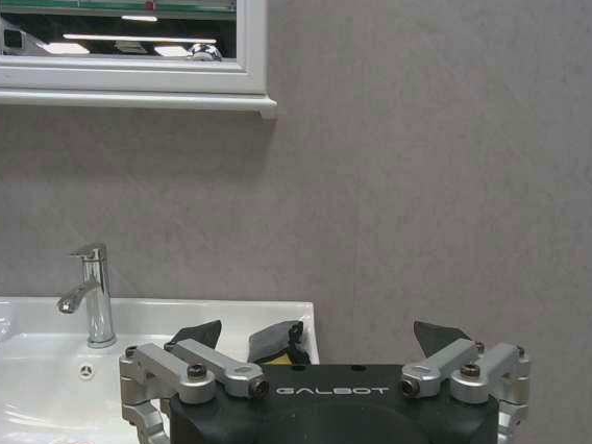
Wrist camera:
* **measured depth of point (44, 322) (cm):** 78.5
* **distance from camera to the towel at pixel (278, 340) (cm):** 63.7
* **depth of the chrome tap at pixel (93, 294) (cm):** 72.5
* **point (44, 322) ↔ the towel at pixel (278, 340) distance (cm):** 48.7
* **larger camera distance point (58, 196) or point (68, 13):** point (58, 196)
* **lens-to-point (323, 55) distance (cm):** 77.7
